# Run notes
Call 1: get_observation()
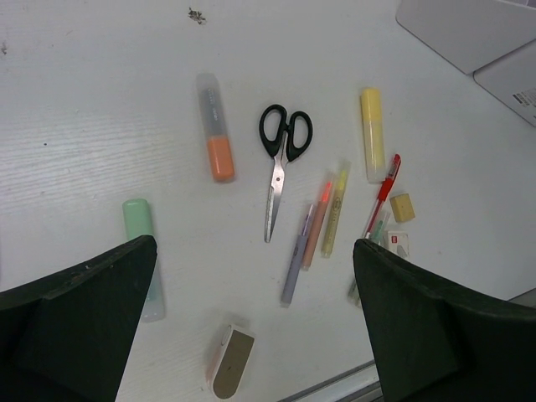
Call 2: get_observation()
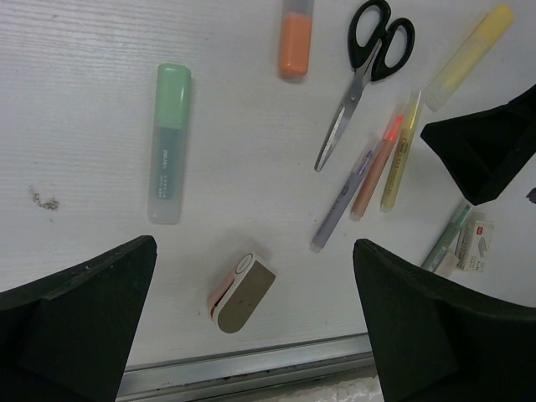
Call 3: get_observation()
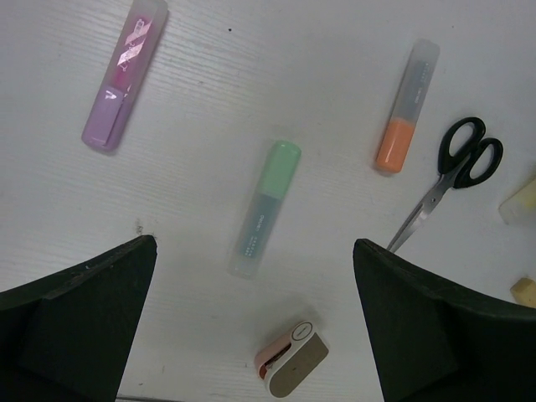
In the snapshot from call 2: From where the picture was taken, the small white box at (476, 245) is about 353 mm away.
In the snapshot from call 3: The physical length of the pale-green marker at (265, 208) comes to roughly 115 mm.
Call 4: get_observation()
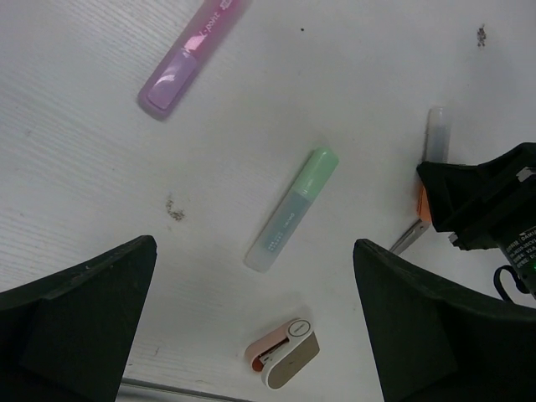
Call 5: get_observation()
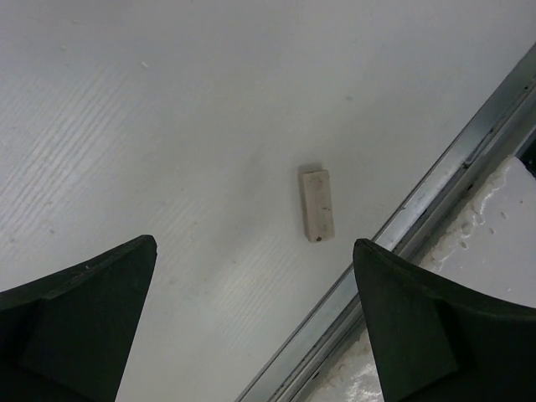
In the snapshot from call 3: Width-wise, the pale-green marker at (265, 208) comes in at 24 mm.
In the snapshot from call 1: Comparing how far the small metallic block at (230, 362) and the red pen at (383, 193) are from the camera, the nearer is the small metallic block.
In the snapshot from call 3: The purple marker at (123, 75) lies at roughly 230 mm from the camera.
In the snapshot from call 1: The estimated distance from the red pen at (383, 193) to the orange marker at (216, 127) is 218 mm.
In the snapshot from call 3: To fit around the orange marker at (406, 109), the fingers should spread 24 mm.
